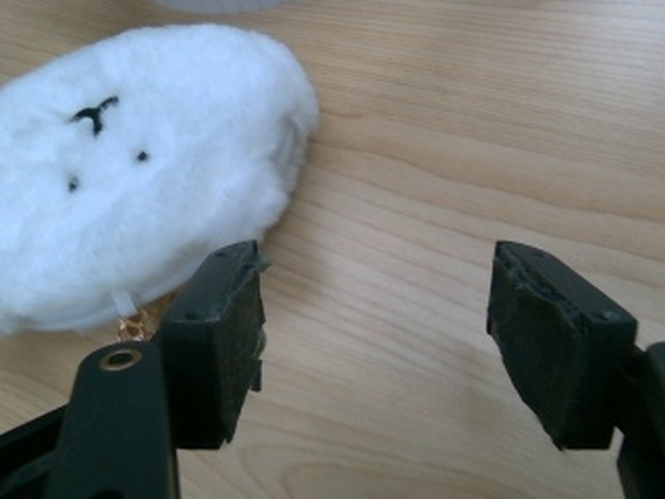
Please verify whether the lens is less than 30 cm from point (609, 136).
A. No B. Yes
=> B
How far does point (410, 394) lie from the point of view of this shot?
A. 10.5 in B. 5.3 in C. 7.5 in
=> B
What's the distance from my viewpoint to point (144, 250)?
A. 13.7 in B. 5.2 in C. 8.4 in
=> B
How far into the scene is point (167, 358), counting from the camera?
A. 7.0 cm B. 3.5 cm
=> A
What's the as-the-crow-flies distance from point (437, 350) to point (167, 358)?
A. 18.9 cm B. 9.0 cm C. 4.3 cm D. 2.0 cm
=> B
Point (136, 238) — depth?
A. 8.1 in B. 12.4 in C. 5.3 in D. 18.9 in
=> C
